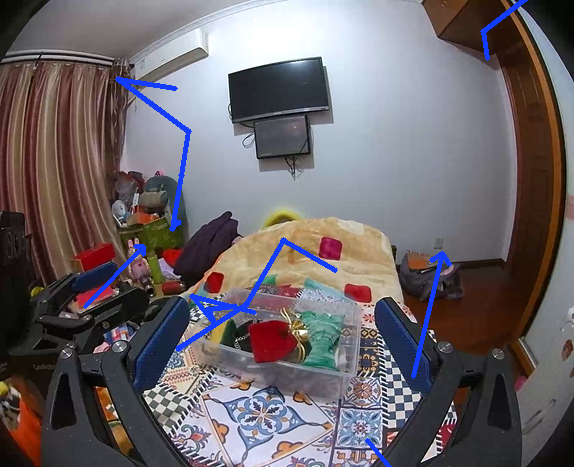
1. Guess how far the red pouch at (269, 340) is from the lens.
about 29.4 centimetres
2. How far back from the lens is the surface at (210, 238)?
about 104.4 centimetres
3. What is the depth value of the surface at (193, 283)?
about 99.8 centimetres
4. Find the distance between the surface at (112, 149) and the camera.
about 160.9 centimetres
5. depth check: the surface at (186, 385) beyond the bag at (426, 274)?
no
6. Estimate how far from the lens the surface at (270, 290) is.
about 58.8 centimetres
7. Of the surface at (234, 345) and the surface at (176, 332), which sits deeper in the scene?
the surface at (234, 345)
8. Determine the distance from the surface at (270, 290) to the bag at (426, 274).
about 116.9 centimetres
